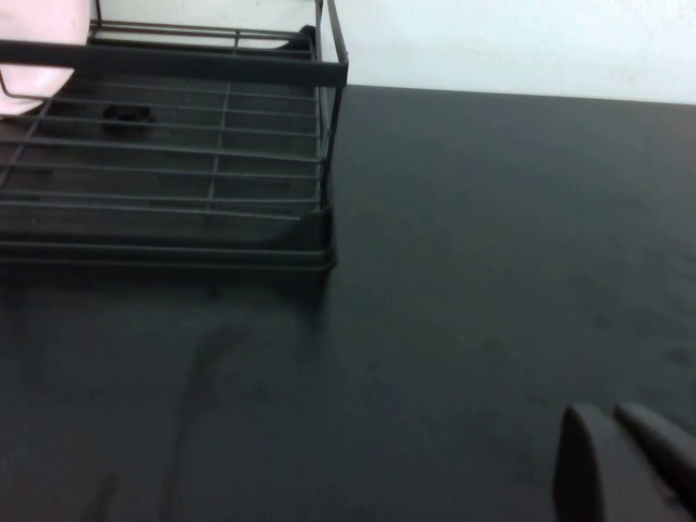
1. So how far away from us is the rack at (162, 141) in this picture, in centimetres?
about 49.1 centimetres
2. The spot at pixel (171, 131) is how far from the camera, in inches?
about 19.8 inches
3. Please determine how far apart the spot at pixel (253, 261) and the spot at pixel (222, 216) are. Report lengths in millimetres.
about 47 millimetres
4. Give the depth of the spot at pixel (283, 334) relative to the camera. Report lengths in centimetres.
about 36.3 centimetres
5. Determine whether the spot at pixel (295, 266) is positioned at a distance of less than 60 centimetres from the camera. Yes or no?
yes
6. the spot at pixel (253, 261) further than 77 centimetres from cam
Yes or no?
no
